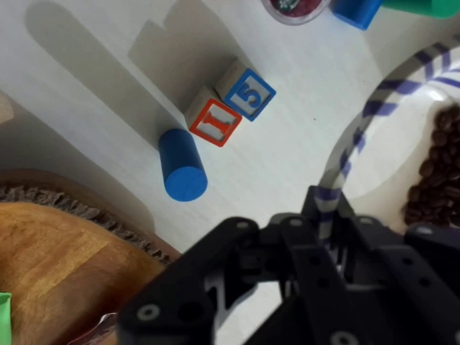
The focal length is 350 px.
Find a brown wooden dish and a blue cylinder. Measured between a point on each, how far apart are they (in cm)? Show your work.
Brown wooden dish: at (36, 229), depth ≈ 27.2 cm
Blue cylinder: at (183, 165), depth ≈ 23.2 cm
Offset across the image ≈ 13.1 cm
Depth offset = 27.2 − 23.2 = 4.0 cm
Straight-line distance = √(offset across the image² + depth offset²) = √(13.1² + 4.0²) = 13.7 cm
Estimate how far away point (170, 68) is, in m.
0.257
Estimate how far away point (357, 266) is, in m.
0.120
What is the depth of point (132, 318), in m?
0.083
